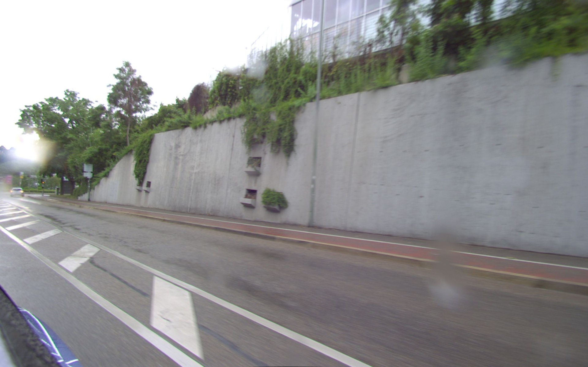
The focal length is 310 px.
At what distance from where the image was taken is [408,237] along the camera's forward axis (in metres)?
8.39

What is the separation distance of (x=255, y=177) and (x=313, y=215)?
3.80 m

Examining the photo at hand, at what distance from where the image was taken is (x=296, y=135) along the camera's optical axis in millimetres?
12087

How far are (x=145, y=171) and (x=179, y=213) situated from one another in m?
7.07

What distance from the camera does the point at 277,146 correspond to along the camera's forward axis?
1223 centimetres

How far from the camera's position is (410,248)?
833cm

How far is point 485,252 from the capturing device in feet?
23.3

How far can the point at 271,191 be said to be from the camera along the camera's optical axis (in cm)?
1262

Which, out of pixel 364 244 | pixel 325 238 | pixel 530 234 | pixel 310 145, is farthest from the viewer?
pixel 310 145

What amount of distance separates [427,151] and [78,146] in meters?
42.7

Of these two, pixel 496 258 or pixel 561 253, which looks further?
pixel 496 258

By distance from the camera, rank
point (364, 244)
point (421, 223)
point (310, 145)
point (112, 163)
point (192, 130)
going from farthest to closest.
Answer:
point (112, 163) > point (192, 130) > point (310, 145) > point (364, 244) > point (421, 223)

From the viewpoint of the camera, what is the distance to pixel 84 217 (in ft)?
77.3

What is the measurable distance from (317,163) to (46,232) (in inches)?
472

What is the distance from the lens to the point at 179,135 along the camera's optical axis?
19491mm

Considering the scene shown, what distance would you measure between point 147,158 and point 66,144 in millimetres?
25103

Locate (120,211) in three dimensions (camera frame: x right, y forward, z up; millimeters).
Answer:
(-14412, 26075, -2405)

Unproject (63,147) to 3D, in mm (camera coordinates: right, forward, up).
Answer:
(-29445, 39805, 4375)

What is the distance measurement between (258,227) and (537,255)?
30.1 feet

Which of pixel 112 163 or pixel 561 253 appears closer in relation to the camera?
pixel 561 253

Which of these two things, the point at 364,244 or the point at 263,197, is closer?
the point at 364,244

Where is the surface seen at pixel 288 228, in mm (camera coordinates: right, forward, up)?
(-16, 11575, -1704)

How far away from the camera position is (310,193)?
36.4ft
